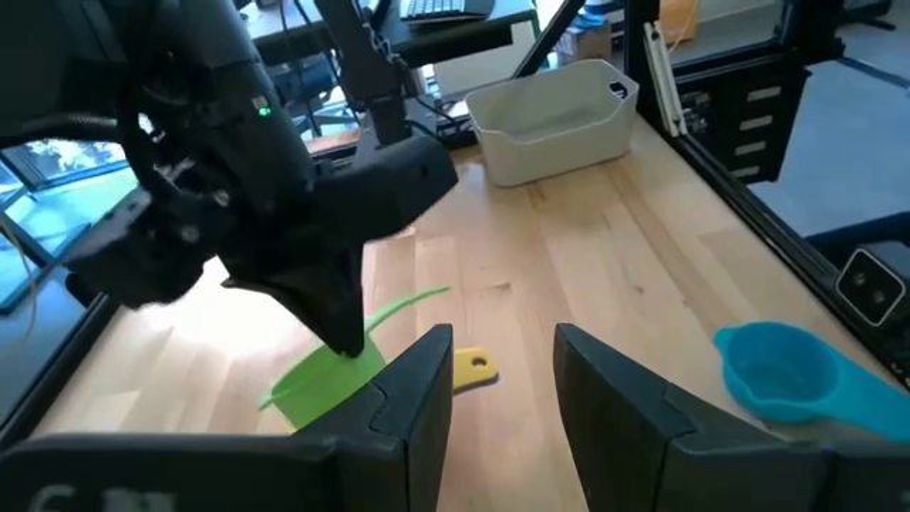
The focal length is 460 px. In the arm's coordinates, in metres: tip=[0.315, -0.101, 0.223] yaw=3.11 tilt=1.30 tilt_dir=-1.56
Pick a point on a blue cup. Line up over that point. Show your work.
Blue cup: at (794, 381)
Where the gripper would land: below the image
Gap right in the image ≈ 0.182 m
Gap up in the image ≈ 0.125 m
Image right, in the arm's axes = (cos(yaw), sin(yaw)) = (cos(3.11), sin(3.11)) = (-1.000, 0.032)
Image up, in the arm's axes = (-sin(yaw), cos(yaw)) = (-0.032, -1.000)
Move = gap right * image right + gap up * image up = 0.182 * (-1.000, 0.032) + 0.125 * (-0.032, -1.000) = (-0.186, -0.119) m
New position = tip + move = (0.315, -0.101) + (-0.186, -0.119) = (0.129, -0.220) m
Distance to move = sqrt((-0.186)^2 + (-0.119)^2) = 0.221 m
Lined up before moving (within 0.02 m)? 0.221 >= 0.02, so no
